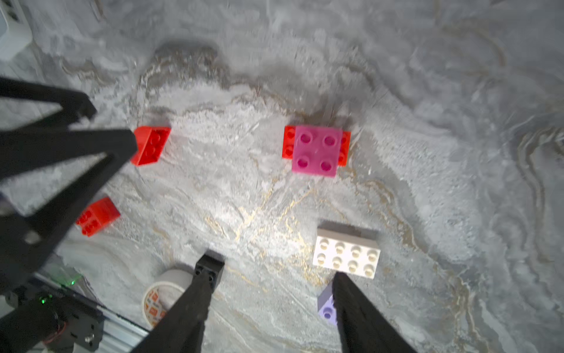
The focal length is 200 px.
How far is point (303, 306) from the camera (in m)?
0.249
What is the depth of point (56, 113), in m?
0.115
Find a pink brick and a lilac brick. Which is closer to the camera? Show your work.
Pink brick: at (318, 141), depth ~ 13.7 cm
Lilac brick: at (326, 305), depth ~ 22.2 cm
Comparison: 13.7 < 22.2
Closer: pink brick
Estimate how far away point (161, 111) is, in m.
0.239
